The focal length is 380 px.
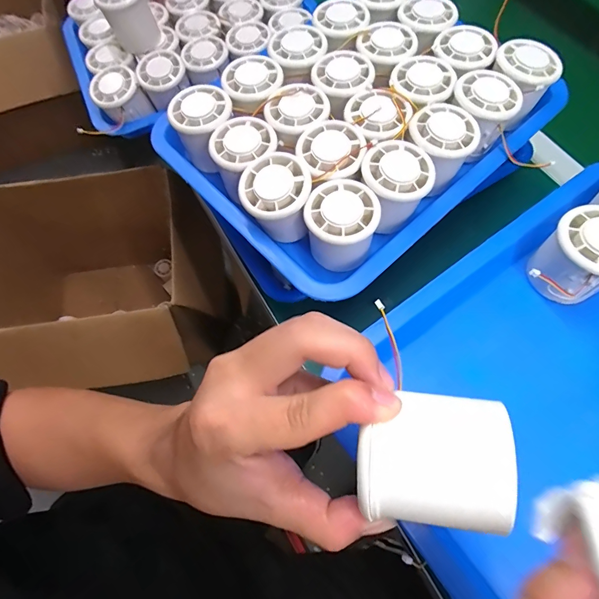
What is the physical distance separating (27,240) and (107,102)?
0.681m

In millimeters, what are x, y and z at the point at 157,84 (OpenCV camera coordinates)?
(-165, -251, 446)

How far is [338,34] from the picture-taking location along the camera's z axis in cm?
37.3

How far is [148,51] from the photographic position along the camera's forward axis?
18.32 inches

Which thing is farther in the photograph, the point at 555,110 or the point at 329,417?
the point at 555,110

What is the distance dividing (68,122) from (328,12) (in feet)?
4.042

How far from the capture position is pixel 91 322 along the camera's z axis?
722 millimetres

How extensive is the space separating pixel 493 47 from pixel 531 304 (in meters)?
0.238

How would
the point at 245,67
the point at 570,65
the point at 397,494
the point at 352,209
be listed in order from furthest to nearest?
1. the point at 570,65
2. the point at 245,67
3. the point at 352,209
4. the point at 397,494

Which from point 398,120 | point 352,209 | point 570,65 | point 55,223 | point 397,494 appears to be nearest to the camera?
point 397,494

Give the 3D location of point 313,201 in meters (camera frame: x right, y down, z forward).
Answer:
(0.011, -0.075, 0.295)

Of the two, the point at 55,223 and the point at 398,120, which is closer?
the point at 398,120

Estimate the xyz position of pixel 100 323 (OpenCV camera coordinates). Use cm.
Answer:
(-37.6, 4.5, 72.5)

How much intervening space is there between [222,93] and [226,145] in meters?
0.061

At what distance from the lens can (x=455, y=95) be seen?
330 mm

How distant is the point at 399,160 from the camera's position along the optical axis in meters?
0.301

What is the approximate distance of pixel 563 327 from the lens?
305 millimetres

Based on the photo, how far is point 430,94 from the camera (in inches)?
12.96

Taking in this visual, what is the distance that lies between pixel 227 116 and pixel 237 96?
3.2 centimetres

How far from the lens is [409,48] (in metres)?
0.357

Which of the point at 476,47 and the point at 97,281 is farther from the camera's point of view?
the point at 97,281

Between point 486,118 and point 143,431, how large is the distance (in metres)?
0.354

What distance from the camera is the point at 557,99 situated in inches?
14.04
